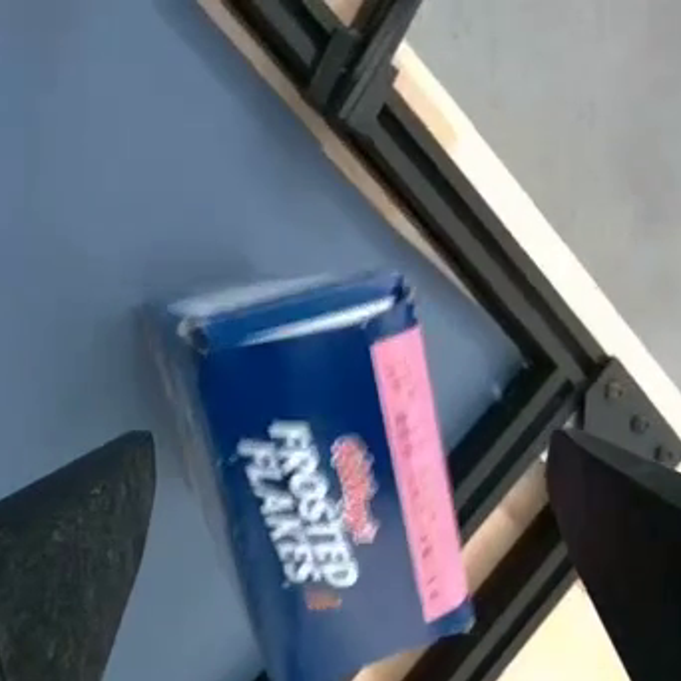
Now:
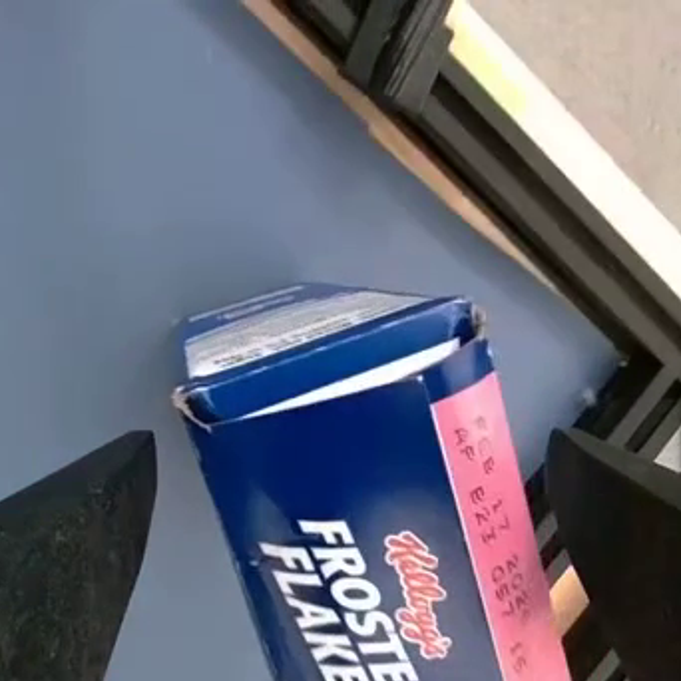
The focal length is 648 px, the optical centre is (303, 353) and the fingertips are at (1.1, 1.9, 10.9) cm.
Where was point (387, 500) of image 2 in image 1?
[334, 415]
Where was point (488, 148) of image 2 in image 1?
[425, 175]
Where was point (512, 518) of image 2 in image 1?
[424, 440]
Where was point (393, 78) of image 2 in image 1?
[346, 105]
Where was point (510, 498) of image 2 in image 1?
[424, 425]
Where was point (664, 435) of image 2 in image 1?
[554, 426]
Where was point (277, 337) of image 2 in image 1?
[253, 296]
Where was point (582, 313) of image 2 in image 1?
[495, 321]
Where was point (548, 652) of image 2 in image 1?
[447, 545]
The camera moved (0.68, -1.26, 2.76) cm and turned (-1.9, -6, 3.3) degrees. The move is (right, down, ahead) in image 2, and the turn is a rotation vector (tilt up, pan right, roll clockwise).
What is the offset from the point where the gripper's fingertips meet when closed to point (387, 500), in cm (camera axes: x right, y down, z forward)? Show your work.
In image 1: (334, 415)
Lens distortion: small
With the camera's turn undone = (334, 415) rotated by (1.9, 6, -3.3) degrees = (405, 390)
Shift in y = 390 - 500 = -110 px
Pixels from centre = 390 - 353 = 37 px
Depth = (focal length * move down - pixels from centre * move ahead) / shift = (648 * (-1.26) - 37 * 2.76) / (-110) = (-816.48 - 102.12) / (-110) = -918.6 / (-110) = 8.4 cm
Right of the camera = (x - centre x) * depth / focal length = (387 - 303) * 8.4 / 648 = 1.1 cm
Down from the camera = (y - centre y) * depth / focal length = (500 - 353) * 8.4 / 648 = 1.9 cm
Offset = (right, down, depth) - fingertips = (1.1, 1.9, 8.4) - (1.1, 1.9, 10.9) = (0.0, 0.0, -2.5) cm
If I closed now, would that point be between the fingertips? yes
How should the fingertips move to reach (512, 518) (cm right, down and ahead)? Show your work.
In image 1: (424, 440)
Lens distortion: small
With the camera's turn undone = (424, 440) rotated by (1.9, 6, -3.3) degrees = (500, 411)
Shift in y = 411 - 518 = -107 px
Pixels from centre = 411 - 353 = 58 px
Depth = (focal length * move down - pixels from centre * move ahead) / shift = (648 * (-1.26) - 58 * 2.76) / (-107) = (-816.48 - 160.08) / (-107) = -976.56 / (-107) = 9.1 cm
Right of the camera = (x - centre x) * depth / focal length = (512 - 303) * 9.1 / 648 = 2.9 cm
Down from the camera = (y - centre y) * depth / focal length = (518 - 353) * 9.1 / 648 = 2.3 cm
Offset = (right, down, depth) - fingertips = (2.9, 2.3, 9.1) - (1.1, 1.9, 10.9) = (1.8, 0.4, -1.8) cm
If I closed now, would that point be between the fingertips? yes
